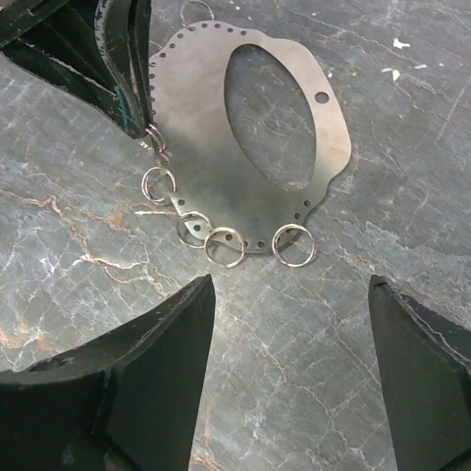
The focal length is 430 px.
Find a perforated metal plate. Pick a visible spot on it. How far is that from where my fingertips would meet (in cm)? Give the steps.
Where the fingertips would meet: pixel (290, 284), depth ≈ 15.0 cm
Perforated metal plate: pixel (223, 188), depth ≈ 25.7 cm
Ahead = object depth - fingertip depth = 25.7 - 15.0 = 10.7 cm
Right of the fingertips ≈ -4.2 cm
Down from the fingertips ≈ -4.6 cm
Distance = sqrt(ahead^2 + right^2 + down^2) = sqrt(10.7^2 + (-4.2)^2 + (-4.6)^2) = 12.4 cm
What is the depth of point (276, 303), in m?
0.233
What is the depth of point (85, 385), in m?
0.060
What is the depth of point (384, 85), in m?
0.272
